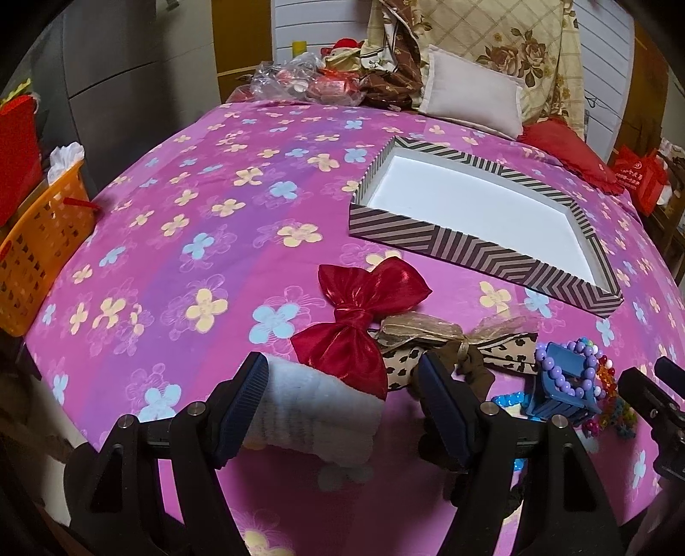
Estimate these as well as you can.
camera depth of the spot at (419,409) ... 15 centimeters
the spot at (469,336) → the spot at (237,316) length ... 17 centimeters
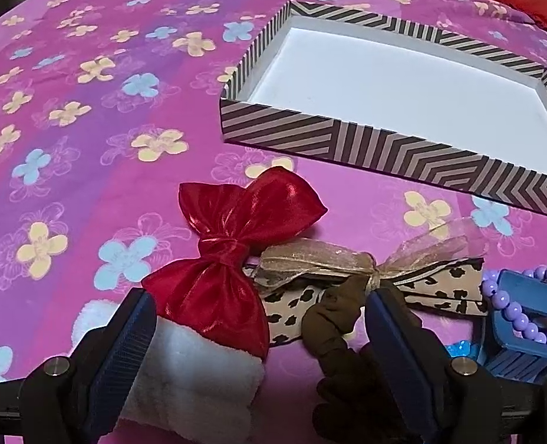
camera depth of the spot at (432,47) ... 36 centimeters
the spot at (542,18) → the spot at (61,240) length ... 93 centimeters
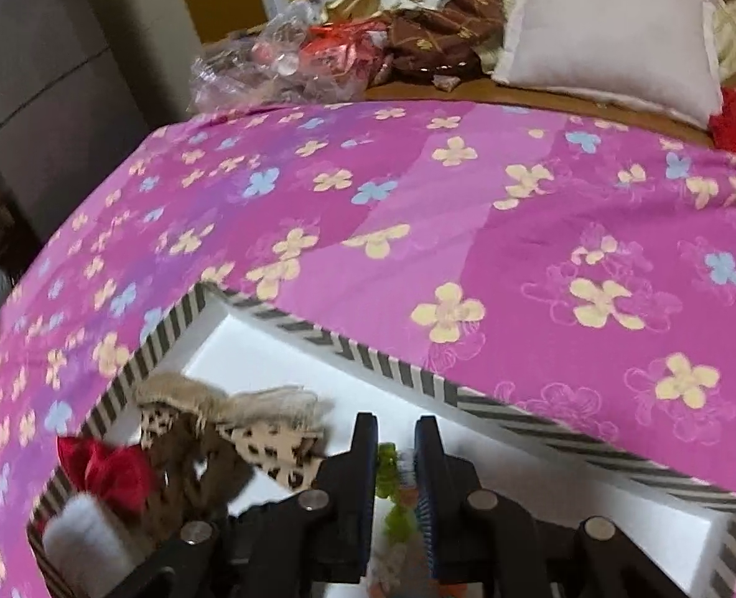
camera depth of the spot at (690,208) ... 21 centimeters
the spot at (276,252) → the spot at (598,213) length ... 25 centimeters
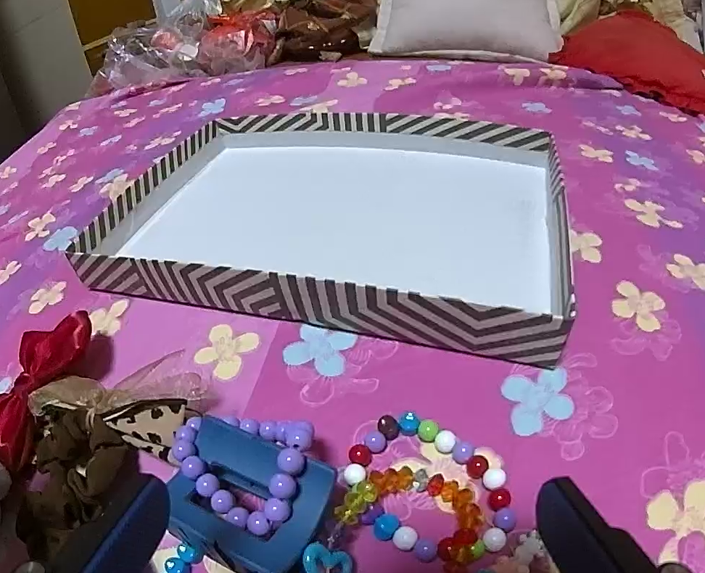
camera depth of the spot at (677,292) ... 24 centimeters
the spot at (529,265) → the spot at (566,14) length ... 91 centimeters
